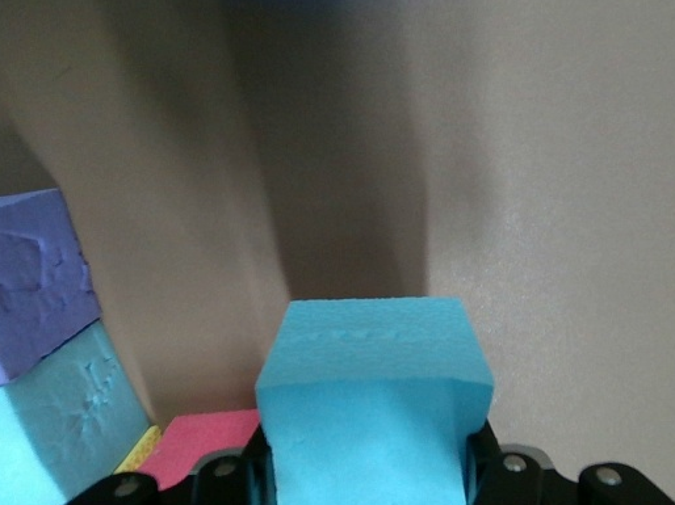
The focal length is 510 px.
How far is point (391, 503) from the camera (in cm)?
13.1
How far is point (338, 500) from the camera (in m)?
0.129
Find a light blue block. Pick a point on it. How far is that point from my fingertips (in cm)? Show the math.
Where the fingertips would meet: pixel (378, 415), depth ~ 16.4 cm
Light blue block: pixel (374, 388), depth ~ 12.1 cm
Ahead = object depth - fingertip depth = 12.1 - 16.4 = -4.3 cm
Right of the fingertips ~ 0.2 cm
Down from the fingertips ~ -2.2 cm
Distance = sqrt(ahead**2 + right**2 + down**2) = sqrt((-4.3)**2 + 0.2**2 + (-2.2)**2) = 4.8 cm
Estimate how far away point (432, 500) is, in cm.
13.1
